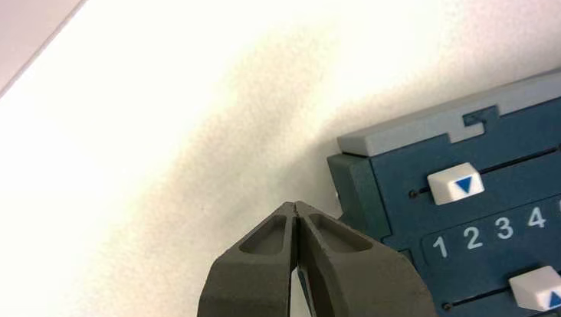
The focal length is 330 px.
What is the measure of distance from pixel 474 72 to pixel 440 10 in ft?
0.164

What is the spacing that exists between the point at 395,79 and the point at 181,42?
0.510 feet

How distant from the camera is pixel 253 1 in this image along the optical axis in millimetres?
236

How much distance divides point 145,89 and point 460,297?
0.232 meters

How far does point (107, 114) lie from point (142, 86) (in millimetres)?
34

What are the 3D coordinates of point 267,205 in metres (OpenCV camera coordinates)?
(-0.009, 0.034, 0.243)

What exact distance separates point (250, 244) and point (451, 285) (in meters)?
0.116

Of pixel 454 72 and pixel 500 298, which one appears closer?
pixel 500 298

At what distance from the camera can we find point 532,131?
0.507 feet

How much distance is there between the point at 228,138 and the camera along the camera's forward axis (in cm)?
24.1

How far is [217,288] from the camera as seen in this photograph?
7.2 cm

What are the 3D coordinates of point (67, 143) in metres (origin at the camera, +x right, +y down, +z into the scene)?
(-0.158, -0.011, 0.240)

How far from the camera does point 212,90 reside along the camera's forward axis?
23.9 cm

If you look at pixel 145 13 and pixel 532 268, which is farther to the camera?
pixel 145 13

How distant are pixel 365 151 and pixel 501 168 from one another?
0.062 metres

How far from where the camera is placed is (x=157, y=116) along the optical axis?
0.791 feet

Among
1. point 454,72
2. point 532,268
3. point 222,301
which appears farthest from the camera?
point 454,72

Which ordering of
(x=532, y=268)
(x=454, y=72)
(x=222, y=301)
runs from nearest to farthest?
(x=222, y=301) → (x=532, y=268) → (x=454, y=72)

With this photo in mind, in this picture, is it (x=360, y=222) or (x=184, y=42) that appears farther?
(x=184, y=42)

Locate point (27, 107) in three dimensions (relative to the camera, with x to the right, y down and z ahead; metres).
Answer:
(-0.187, -0.038, 0.239)

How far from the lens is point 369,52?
0.775ft

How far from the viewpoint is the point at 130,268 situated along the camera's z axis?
0.811ft

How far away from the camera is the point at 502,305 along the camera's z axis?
6.24 inches
